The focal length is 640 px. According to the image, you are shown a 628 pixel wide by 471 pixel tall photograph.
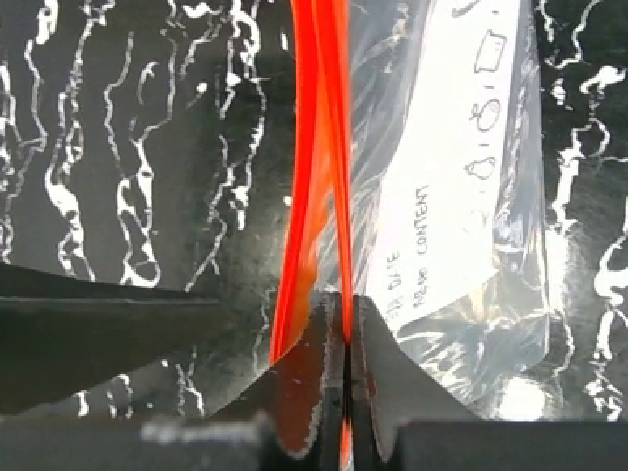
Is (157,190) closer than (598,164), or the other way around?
(598,164)

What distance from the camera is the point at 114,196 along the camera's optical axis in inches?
16.44

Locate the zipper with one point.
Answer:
(313,76)

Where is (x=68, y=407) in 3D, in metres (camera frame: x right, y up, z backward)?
(-0.164, -0.115, -0.435)

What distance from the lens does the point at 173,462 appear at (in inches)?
1.32

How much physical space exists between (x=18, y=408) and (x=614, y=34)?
1.063 feet

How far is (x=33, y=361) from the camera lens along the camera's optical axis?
17.9 cm

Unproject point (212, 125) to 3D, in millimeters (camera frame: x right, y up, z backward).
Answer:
(-62, 68, -396)

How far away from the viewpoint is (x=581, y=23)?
0.332 m

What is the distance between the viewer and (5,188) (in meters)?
0.441

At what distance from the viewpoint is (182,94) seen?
0.401 metres

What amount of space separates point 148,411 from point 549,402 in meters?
0.249

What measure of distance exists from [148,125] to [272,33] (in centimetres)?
9.9

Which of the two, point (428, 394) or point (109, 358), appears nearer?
point (428, 394)

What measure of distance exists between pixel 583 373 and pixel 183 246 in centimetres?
24.8

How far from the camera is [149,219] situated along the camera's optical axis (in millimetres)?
411

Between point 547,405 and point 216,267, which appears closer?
point 547,405

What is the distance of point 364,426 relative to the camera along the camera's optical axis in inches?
3.01
